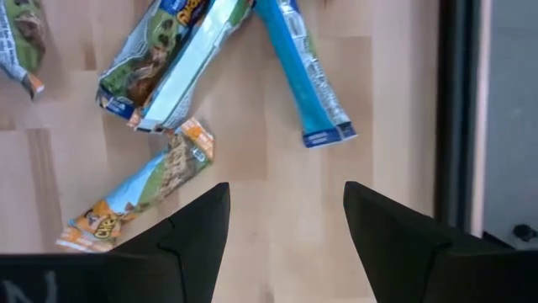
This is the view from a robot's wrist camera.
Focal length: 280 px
Quick check: fingertips to the blue-and-white chewy bar seen at x=328, y=127, along the approach axis, how far in centimeters? Leave out the unit.
Answer:
10.1
Determine if the blue-and-white chewy bar seen at x=328, y=127 is positioned left of the end effector. Reply YES or NO.
Answer:
NO
